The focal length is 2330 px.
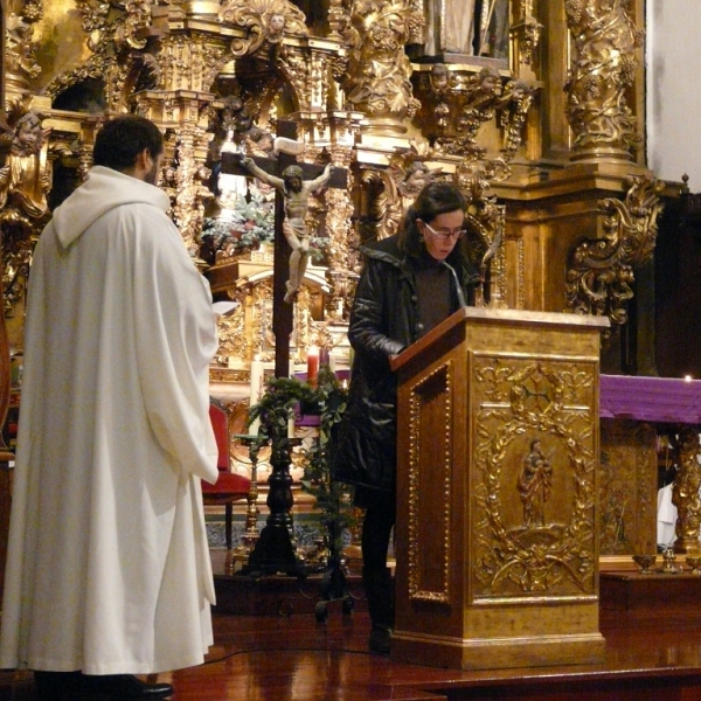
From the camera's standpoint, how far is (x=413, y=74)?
17141 millimetres

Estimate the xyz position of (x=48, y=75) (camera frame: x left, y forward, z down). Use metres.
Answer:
(1.98, 15.25, -1.80)

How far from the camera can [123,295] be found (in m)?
6.01

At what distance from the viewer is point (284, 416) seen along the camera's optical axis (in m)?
9.79

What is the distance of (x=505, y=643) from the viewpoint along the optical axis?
6735mm

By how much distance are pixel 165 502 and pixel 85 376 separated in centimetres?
38

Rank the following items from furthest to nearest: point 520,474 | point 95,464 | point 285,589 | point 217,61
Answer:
1. point 217,61
2. point 285,589
3. point 520,474
4. point 95,464

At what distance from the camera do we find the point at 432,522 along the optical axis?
693 centimetres

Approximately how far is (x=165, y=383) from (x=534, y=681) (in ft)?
4.70

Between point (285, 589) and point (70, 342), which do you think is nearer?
point (70, 342)

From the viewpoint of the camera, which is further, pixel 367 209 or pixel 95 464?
pixel 367 209

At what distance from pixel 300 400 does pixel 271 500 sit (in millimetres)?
506

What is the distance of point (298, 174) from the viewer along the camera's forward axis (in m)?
10.4

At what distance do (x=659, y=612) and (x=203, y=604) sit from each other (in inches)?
166

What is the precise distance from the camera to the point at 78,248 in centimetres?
609

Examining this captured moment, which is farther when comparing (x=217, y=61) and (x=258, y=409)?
(x=217, y=61)

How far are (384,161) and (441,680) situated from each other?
33.6 ft

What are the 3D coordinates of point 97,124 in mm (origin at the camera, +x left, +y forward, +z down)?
(1626, 14956, -1453)

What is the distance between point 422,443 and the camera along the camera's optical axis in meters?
7.05

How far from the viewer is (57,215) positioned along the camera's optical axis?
241 inches

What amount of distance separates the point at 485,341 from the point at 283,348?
125 inches

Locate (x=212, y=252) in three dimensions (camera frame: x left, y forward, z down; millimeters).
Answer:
(936, 15729, -660)

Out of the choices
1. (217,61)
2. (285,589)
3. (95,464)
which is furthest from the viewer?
(217,61)
